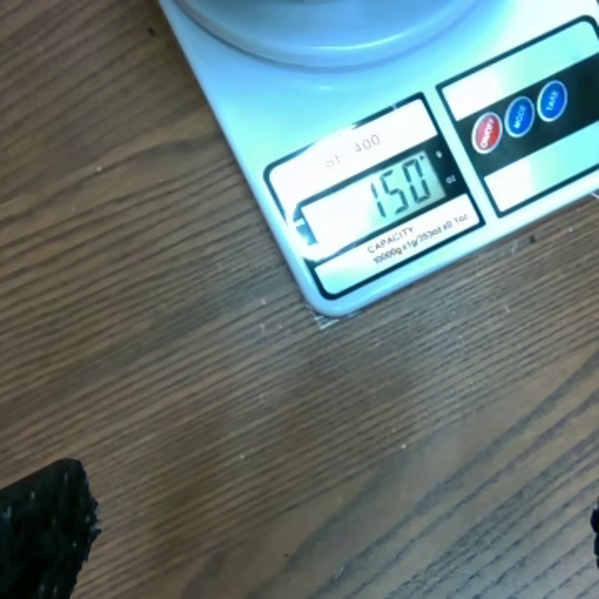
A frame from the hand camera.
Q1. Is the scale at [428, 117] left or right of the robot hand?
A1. Right

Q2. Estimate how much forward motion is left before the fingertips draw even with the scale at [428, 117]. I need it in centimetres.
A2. 14.4 centimetres

